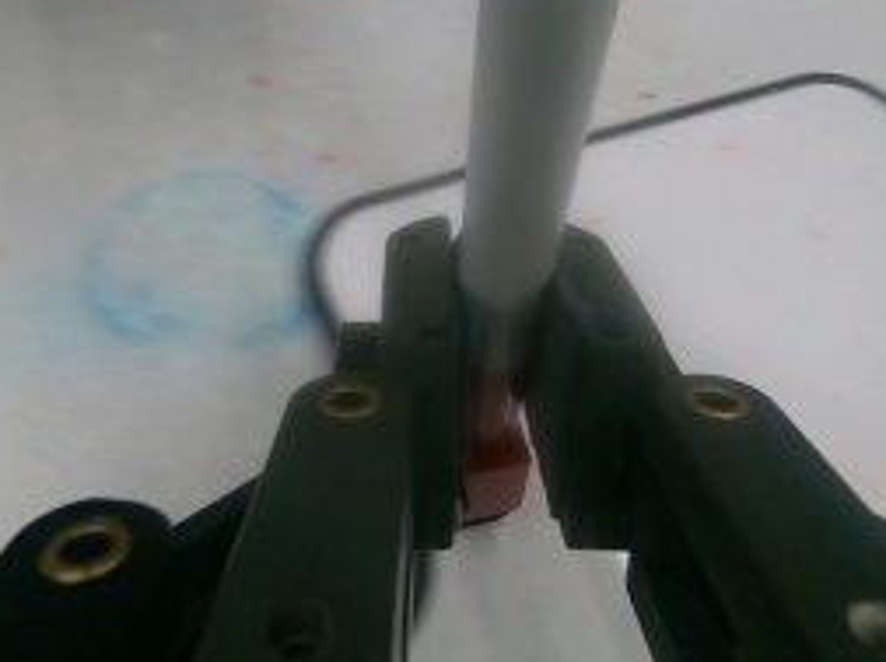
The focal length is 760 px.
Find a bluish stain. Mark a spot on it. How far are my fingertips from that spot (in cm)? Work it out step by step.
Where the fingertips would meet: at (486, 306), depth: about 11.2 cm
Bluish stain: at (194, 264), depth: about 15.2 cm
Forward = object depth - fingertip depth = 15.2 - 11.2 = 4.0 cm
Right of the fingertips: about -5.5 cm
Down from the fingertips: about -0.6 cm
Distance = sqrt(forward^2 + right^2 + down^2) = sqrt(4.0^2 + (-5.5)^2 + (-0.6)^2) = 6.8 cm
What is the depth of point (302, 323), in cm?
14.6
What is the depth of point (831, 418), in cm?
14.0
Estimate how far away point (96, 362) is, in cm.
13.8
